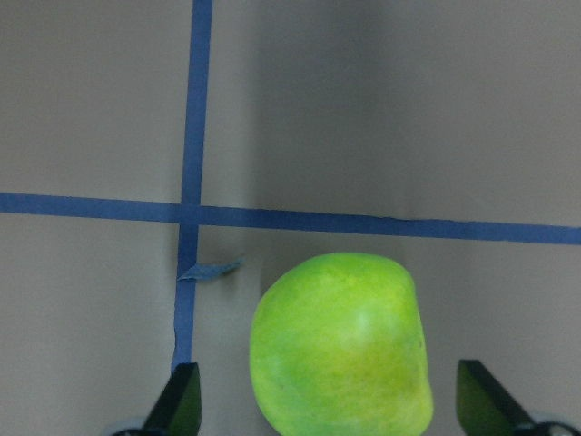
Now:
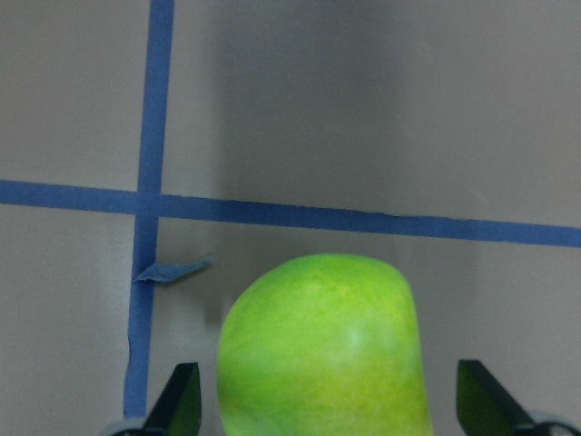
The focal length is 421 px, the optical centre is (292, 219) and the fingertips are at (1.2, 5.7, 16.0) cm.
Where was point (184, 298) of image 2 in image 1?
[221, 293]
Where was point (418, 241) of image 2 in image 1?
[424, 241]
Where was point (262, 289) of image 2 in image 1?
[286, 282]
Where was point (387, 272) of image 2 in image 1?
[390, 267]
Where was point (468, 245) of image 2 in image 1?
[470, 245]
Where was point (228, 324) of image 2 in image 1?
[258, 312]
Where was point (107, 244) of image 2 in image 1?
[156, 249]
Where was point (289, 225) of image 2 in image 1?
[309, 230]
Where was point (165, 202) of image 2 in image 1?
[204, 212]
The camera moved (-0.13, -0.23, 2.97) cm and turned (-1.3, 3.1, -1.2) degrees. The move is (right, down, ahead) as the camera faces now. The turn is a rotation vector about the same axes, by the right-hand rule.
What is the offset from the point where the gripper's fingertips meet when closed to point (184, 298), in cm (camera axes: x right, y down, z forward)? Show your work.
Match in image 1: (221, 293)
Lens distortion: small
Without the rotation = (221, 293) rotated by (1.3, -3.1, 1.2) degrees = (196, 282)
Shift in y = 282 - 298 = -16 px
Pixels from centre = 282 - 219 = 63 px
Depth = (focal length * move down - pixels from centre * move ahead) / shift = (421 * (-0.23) - 63 * 2.97) / (-16) = (-96.83 - 187.11) / (-16) = -283.94 / (-16) = 17.7 cm
Right of the camera = (x - centre x) * depth / focal length = (184 - 292) * 17.7 / 421 = -4.5 cm
Down from the camera = (y - centre y) * depth / focal length = (298 - 219) * 17.7 / 421 = 3.3 cm
Offset = (right, down, depth) - fingertips = (-4.5, 3.3, 17.7) - (1.2, 5.7, 16.0) = (-5.7, -2.4, 1.7) cm
Between the fingers? no
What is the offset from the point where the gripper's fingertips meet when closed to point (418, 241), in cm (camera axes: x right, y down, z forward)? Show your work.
Match in image 1: (424, 241)
Lens distortion: small
Without the rotation = (424, 241) rotated by (1.3, -3.1, 1.2) degrees = (399, 234)
Shift in x = 399 - 418 = -19 px
Pixels from centre = 399 - 292 = 107 px
Depth = (focal length * move right - pixels from centre * move ahead) / shift = (421 * (-0.13) - 107 * 2.97) / (-19) = (-54.73 - 317.79) / (-19) = -372.52 / (-19) = 19.6 cm
Right of the camera = (x - centre x) * depth / focal length = (418 - 292) * 19.6 / 421 = 5.9 cm
Down from the camera = (y - centre y) * depth / focal length = (241 - 219) * 19.6 / 421 = 1.0 cm
Offset = (right, down, depth) - fingertips = (5.9, 1.0, 19.6) - (1.2, 5.7, 16.0) = (4.7, -4.7, 3.6) cm
Between the fingers? no
